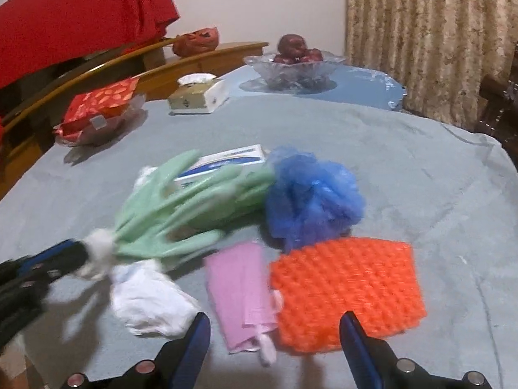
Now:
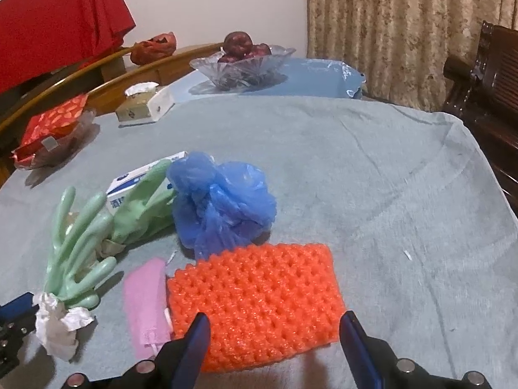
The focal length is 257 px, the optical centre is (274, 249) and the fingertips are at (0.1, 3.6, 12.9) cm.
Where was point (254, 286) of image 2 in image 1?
[359, 273]
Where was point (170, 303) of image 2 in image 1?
[275, 285]
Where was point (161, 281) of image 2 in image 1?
[262, 263]
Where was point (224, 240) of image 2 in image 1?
[320, 232]
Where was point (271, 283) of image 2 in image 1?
[372, 272]
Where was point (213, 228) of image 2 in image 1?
[313, 220]
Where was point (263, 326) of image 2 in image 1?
[368, 308]
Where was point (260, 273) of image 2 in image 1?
[363, 263]
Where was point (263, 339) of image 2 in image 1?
[368, 319]
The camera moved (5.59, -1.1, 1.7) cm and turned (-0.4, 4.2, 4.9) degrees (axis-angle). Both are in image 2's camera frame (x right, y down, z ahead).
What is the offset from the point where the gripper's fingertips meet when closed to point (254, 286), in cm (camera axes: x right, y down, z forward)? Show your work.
In image 1: (359, 273)
Lens distortion: small
Without the rotation = (359, 273) rotated by (0.4, -4.2, -4.9) degrees = (340, 264)
Shift in x = 340 − 254 = 86 px
Pixels from centre = 340 − 274 = 66 px
Depth = (focal length × move right − pixels from centre × move ahead) / shift = (257 × 5.59 − 66 × 1.7) / 86 = (1436.63 − 112.2) / 86 = 1324.43 / 86 = 15.4 cm
Right of the camera = (x − centre x) × depth / focal length = (254 − 274) × 15.4 / 257 = -1.2 cm
Down from the camera = (y − centre y) × depth / focal length = (286 − 249) × 15.4 / 257 = 2.2 cm
From the fingertips = (right, down, depth) − fingertips = (-1.2, 2.2, 15.4) − (0.1, 3.6, 12.9) = (-1.3, -1.4, 2.5) cm
Between the fingers? no
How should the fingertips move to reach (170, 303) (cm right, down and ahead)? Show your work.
In image 1: (275, 285)
Lens distortion: too large to triangulate
Depth ≈ 15.2 cm
Right of the camera ≈ -6.7 cm
Down from the camera ≈ 3.4 cm
From the fingertips = (right, down, depth) − fingertips = (-6.7, 3.4, 15.2) − (0.1, 3.6, 12.9) = (-6.8, -0.2, 2.3) cm
Between the fingers? no
